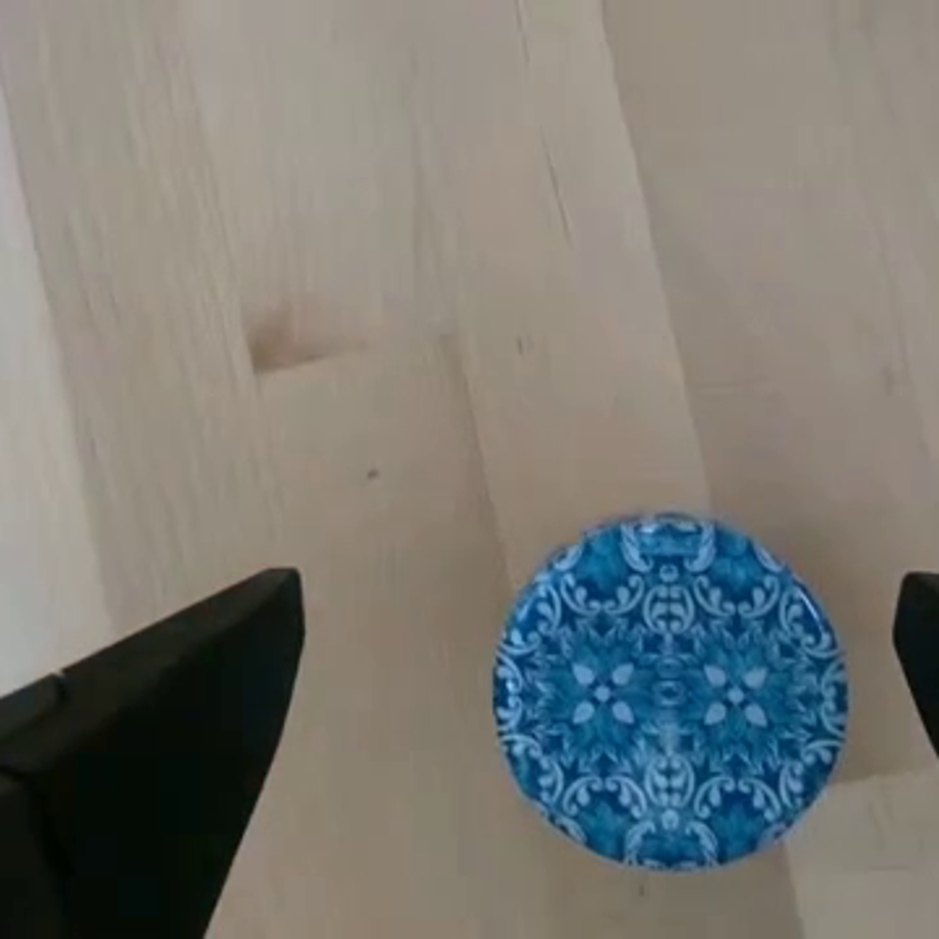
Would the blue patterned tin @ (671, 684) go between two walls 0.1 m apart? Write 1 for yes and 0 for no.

1

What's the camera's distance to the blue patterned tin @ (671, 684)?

It's about 14.5 cm away.

